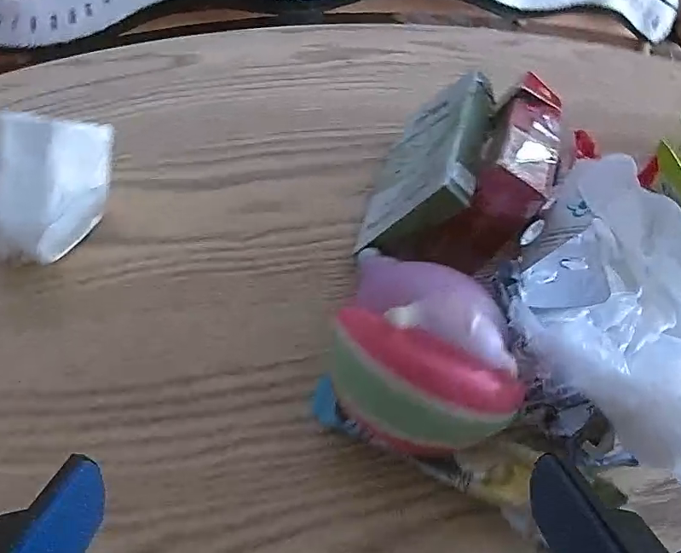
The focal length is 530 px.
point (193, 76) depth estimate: 0.315 m
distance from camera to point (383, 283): 0.159 m
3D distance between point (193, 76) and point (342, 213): 0.160 m
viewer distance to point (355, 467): 0.159 m
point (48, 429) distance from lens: 0.157 m
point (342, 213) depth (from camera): 0.236 m
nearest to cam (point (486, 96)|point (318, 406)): Point (318, 406)
